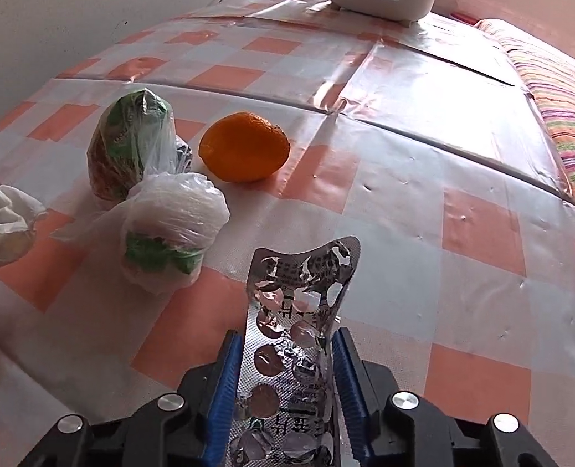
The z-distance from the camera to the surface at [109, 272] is 15 cm.
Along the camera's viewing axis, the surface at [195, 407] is 7 cm out.
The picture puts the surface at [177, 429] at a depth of 7 cm.
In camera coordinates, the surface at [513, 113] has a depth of 30 cm.
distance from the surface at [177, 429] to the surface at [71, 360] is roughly 8 cm
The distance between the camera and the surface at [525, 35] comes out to 76 cm.
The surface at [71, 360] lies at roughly 12 cm from the camera.
